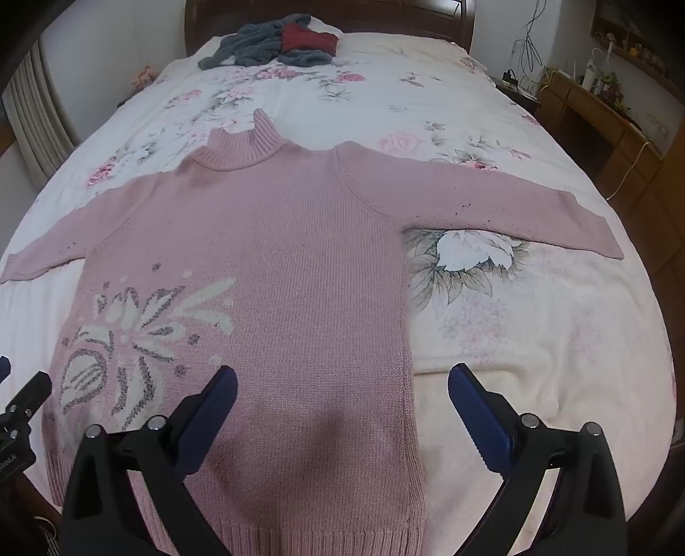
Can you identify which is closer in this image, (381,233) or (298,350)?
(298,350)

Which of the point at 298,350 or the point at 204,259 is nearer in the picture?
the point at 298,350

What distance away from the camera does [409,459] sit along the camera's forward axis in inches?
6.52

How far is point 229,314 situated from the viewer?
22.4cm

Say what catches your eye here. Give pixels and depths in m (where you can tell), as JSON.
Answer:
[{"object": "pink turtleneck sweater", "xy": [299, 256], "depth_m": 0.261}, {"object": "wooden desk", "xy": [612, 124]}, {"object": "white floral bedspread", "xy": [534, 321], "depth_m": 0.216}]

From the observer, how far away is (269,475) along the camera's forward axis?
15.7 centimetres

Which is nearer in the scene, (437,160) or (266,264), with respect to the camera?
(266,264)

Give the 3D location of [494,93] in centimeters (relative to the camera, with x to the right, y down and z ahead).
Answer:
(57.3, -75.1, 65.9)

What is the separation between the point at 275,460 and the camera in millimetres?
163

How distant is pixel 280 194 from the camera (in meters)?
0.315

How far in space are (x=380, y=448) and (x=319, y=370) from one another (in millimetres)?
78

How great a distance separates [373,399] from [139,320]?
0.802 ft

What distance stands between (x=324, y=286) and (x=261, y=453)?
0.512 feet

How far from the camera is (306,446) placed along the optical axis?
17.0cm

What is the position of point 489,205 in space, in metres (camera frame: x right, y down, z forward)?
(0.194, -0.114, 0.296)

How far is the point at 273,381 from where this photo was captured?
194 millimetres

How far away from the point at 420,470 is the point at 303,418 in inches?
3.96

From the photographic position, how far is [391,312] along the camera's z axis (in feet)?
0.742
